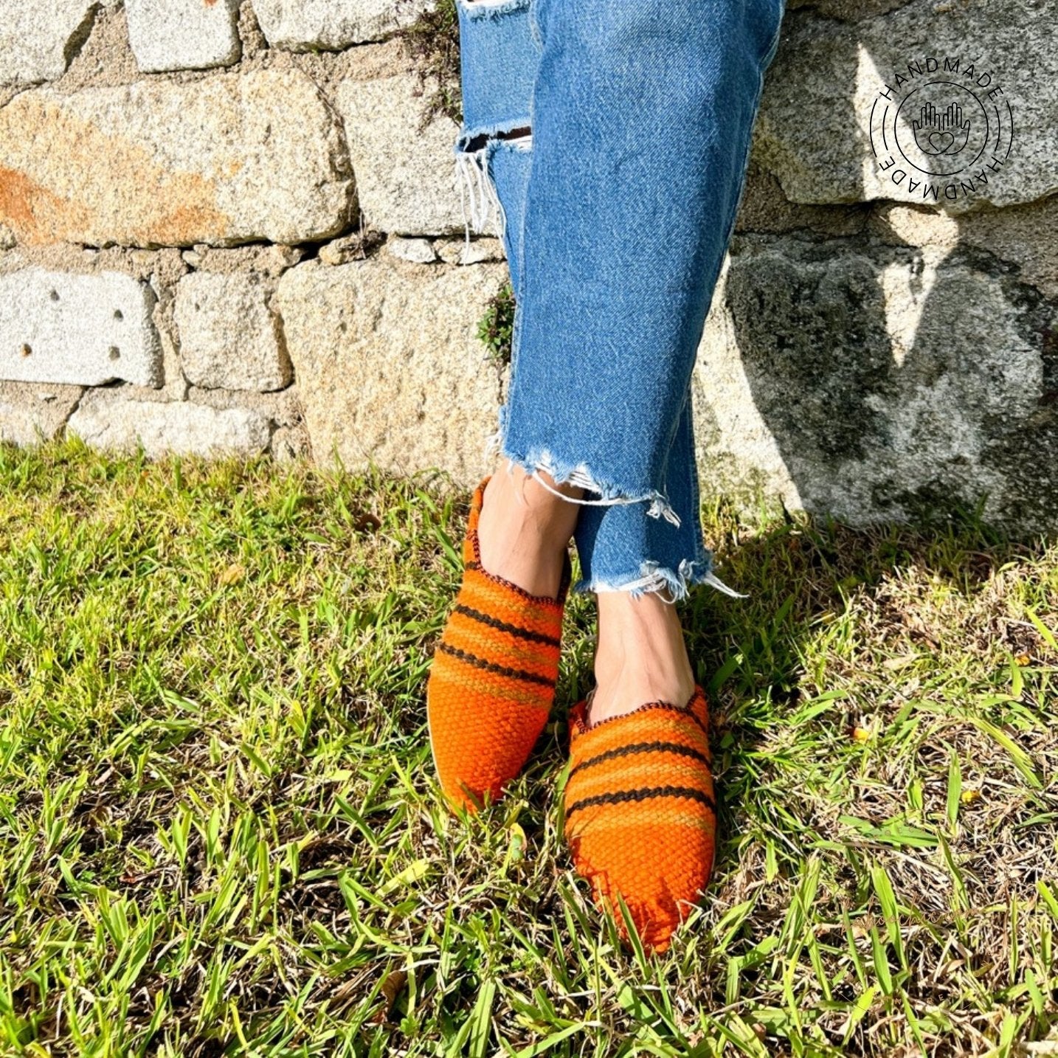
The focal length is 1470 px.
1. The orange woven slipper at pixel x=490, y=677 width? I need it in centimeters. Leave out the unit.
8.6
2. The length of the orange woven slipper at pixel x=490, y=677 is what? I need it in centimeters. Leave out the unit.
23.0
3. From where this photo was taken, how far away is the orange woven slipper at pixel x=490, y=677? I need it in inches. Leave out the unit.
39.6
